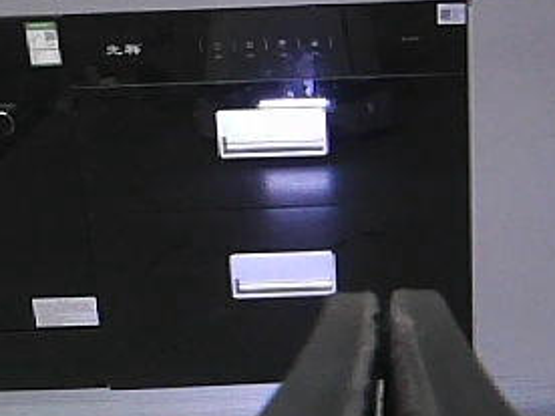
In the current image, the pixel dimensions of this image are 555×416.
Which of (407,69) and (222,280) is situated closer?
(407,69)

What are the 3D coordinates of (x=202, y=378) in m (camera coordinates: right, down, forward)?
(-0.119, 0.275, 1.676)

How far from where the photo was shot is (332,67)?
4.693ft

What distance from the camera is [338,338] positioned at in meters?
0.106

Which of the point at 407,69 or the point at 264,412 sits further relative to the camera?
the point at 407,69

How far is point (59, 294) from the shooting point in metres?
1.628

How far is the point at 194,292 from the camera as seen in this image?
1.609 meters

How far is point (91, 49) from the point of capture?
1.457m

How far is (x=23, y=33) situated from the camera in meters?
1.457

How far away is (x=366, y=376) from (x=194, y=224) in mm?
1467

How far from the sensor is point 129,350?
1664 millimetres

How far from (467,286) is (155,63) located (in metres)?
0.585

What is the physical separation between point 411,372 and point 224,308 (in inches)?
60.16

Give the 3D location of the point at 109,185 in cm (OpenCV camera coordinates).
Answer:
(-25.1, -3.5, 154.4)

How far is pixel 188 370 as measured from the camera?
1672 mm

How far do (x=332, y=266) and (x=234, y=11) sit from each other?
1.402ft

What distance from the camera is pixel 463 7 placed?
1.373 metres

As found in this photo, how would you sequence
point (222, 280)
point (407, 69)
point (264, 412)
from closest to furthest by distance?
point (264, 412) < point (407, 69) < point (222, 280)

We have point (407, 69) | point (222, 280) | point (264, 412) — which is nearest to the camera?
point (264, 412)

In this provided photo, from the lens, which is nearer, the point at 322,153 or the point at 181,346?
the point at 322,153

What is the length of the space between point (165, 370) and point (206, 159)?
1.240 ft

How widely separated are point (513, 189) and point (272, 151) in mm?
366

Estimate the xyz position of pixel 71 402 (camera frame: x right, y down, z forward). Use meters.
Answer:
(-0.331, 0.315, 1.719)
